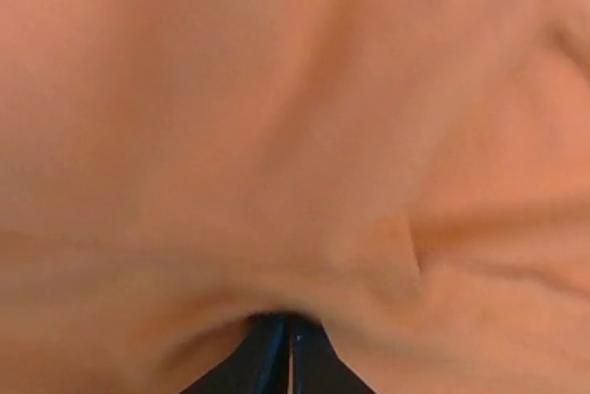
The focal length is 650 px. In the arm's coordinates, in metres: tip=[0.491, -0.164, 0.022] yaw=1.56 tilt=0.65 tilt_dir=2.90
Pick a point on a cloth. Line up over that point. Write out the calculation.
Cloth: pixel (482, 100)
Spot straight below the gripper: (290, 309)
Error right in the image ≈ 0.042 m
Error up in the image ≈ 0.046 m
Image right, in the arm's axes = (cos(yaw), sin(yaw)) = (cos(1.56), sin(1.56)) = (0.011, 1.000)
Image up, in the arm's axes = (-sin(yaw), cos(yaw)) = (-1.000, 0.011)
Move = error right · image right + error up · image up = 0.042 · (0.011, 1.000) + 0.046 · (-1.000, 0.011) = (-0.046, 0.043) m
Target = tip + move = (0.491, -0.164) + (-0.046, 0.043) = (0.445, -0.121) m
Distance to move = √((-0.046)² + 0.043²) = 0.063 m
Lined up to begin with (within 0.02 m)? 0.063 ≥ 0.02, so no
